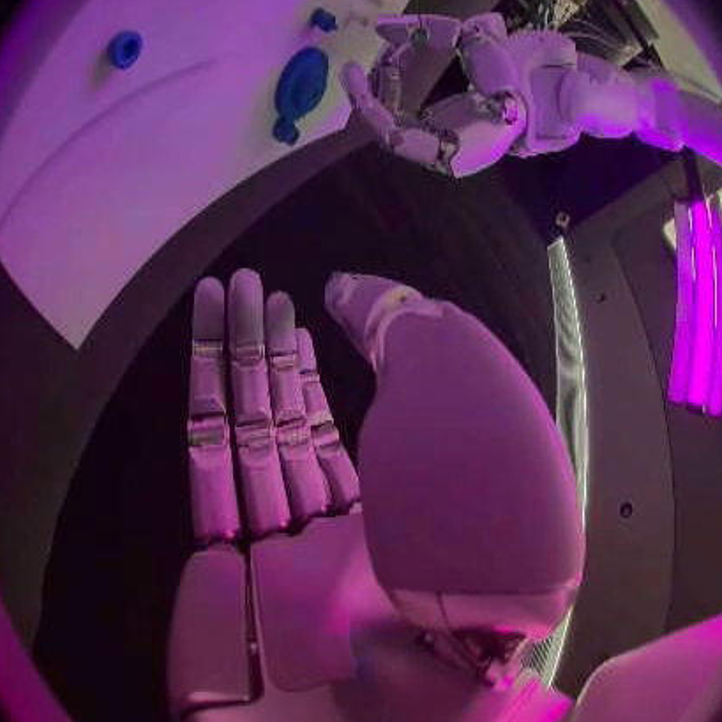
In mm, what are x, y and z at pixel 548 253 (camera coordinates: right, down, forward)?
(2305, -1104, 2292)

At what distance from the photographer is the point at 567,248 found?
1.976 m

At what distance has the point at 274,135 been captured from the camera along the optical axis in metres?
0.184

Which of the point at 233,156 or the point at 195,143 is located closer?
the point at 195,143

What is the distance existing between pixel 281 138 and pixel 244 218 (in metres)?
0.105

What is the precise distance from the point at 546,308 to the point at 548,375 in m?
0.578

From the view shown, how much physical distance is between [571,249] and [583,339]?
100.0 cm

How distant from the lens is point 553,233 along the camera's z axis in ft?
6.987

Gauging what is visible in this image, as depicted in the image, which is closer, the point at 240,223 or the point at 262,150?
the point at 262,150

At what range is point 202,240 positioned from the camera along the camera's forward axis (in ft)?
0.702

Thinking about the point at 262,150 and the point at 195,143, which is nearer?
the point at 195,143

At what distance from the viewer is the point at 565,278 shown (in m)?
1.930

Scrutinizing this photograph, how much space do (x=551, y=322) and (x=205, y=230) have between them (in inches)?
102.71

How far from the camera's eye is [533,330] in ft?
4.867

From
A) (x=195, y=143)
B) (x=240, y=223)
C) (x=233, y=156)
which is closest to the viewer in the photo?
(x=195, y=143)

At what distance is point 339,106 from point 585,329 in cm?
241.5

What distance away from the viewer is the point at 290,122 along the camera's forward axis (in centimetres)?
17.7

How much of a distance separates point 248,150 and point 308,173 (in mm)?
187

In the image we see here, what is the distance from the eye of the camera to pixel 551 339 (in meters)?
1.757

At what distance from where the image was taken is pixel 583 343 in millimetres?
1533

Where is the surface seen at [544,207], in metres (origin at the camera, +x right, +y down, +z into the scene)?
(2.040, -1.418, 1.987)

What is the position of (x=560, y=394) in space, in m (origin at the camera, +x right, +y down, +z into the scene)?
(1.744, 0.222, 1.628)

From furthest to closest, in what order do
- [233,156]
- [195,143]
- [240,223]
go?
[240,223] → [233,156] → [195,143]
